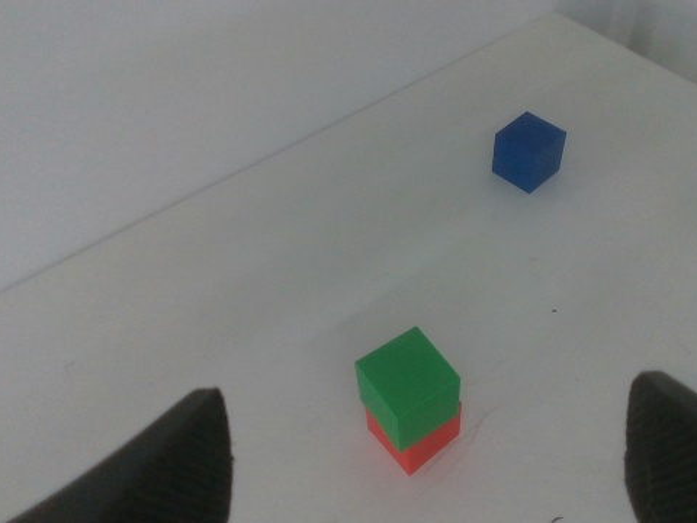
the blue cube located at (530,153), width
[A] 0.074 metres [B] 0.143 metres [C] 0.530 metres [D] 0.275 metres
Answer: [A] 0.074 metres
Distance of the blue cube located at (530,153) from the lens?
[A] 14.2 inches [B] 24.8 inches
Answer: [B] 24.8 inches
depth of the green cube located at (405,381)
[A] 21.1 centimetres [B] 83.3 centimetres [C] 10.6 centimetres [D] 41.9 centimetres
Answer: [D] 41.9 centimetres
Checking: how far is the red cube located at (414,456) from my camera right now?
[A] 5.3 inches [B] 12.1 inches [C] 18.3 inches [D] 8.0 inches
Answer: [C] 18.3 inches
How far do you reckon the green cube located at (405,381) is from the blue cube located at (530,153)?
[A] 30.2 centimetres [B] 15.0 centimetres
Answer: [A] 30.2 centimetres
